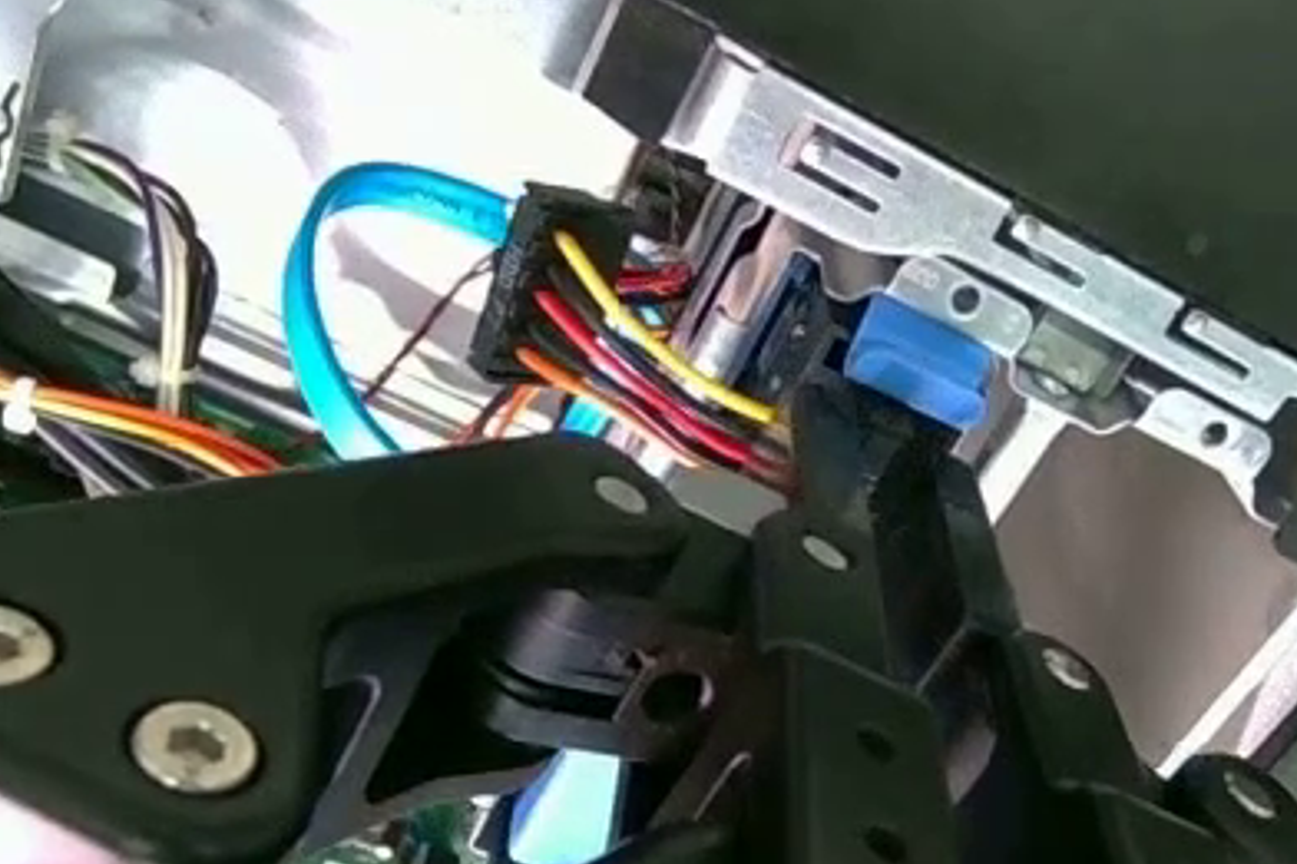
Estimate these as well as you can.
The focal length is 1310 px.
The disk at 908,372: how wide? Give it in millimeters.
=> Roughly 10mm.
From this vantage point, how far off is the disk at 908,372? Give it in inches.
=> About 5.9in from the camera.
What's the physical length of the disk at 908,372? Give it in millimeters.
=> Estimated 17mm.
